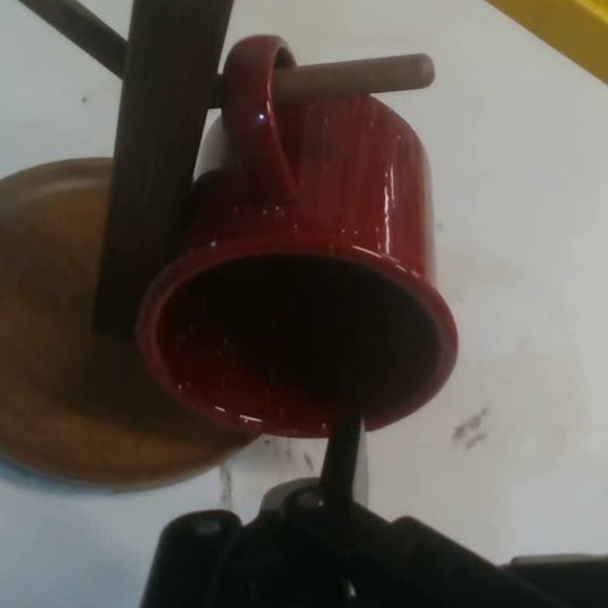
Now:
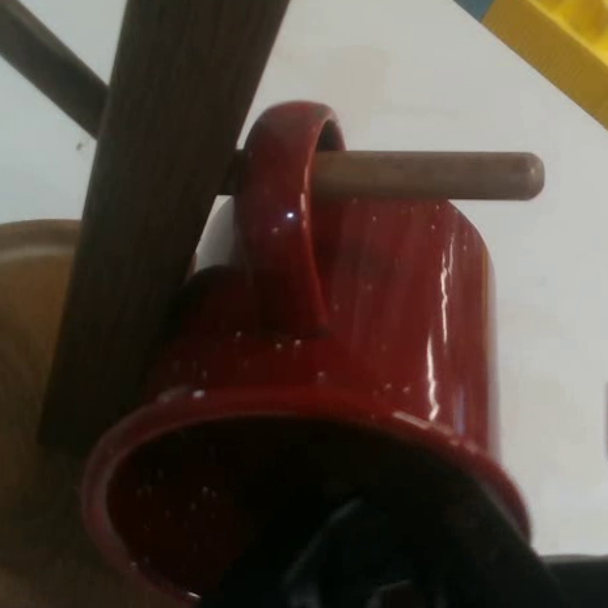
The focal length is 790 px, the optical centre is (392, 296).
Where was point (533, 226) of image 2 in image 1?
[478, 131]
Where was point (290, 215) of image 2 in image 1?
[261, 117]
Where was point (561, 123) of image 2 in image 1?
[498, 38]
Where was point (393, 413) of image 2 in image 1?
[353, 246]
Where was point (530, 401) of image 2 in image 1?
[483, 274]
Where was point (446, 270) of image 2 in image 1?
[383, 152]
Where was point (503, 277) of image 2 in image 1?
[454, 176]
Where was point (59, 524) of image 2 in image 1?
[120, 383]
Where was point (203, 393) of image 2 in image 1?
[217, 244]
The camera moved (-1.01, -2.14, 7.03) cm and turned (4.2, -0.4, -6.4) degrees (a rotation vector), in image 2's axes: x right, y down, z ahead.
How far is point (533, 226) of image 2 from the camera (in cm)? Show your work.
In image 1: (478, 131)
Lens distortion: small
Corrected for the turn = (478, 131) rotated by (-4.2, 0.4, 6.4) degrees = (497, 201)
Disparity in x = 497 - 533 = -36 px
Pixels from centre = 497 - 392 = 105 px
Depth = (focal length × move right - pixels from centre × move ahead) / disparity = (790 × (-1.01) - 105 × 7.03) / (-36) = (-797.9 - 738.15) / (-36) = -1536.05 / (-36) = 42.7 cm
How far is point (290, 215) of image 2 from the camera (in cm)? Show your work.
In image 1: (261, 117)
Lens distortion: small
Corrected for the turn = (261, 117) rotated by (-4.2, 0.4, 6.4) degrees = (286, 164)
Disparity in y = 164 - 215 = -51 px
Pixels from centre = 164 - 296 = -132 px
Depth = (focal length × move down - pixels from centre × move ahead) / disparity = (790 × (-2.14) - (-132) × 7.03) / (-51) = (-1690.6 - (-927.96)) / (-51) = -762.64 / (-51) = 15.0 cm
